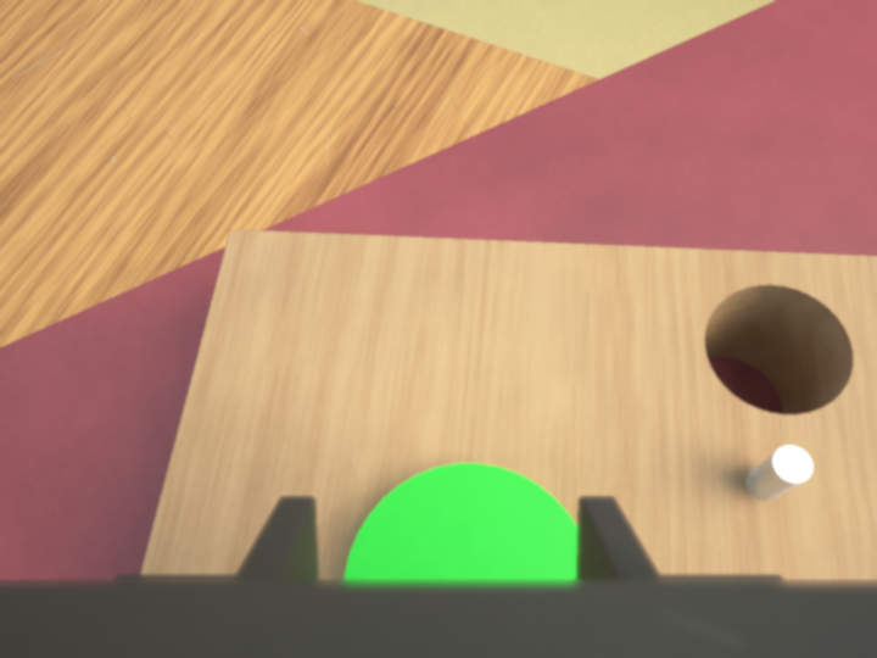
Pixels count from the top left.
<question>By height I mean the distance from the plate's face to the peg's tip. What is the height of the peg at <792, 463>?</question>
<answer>2cm</answer>
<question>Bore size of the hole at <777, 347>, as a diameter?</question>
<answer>3cm</answer>
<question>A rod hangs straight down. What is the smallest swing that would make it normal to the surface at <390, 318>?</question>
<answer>0 degrees</answer>
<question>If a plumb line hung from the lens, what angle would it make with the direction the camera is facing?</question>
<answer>25 degrees</answer>
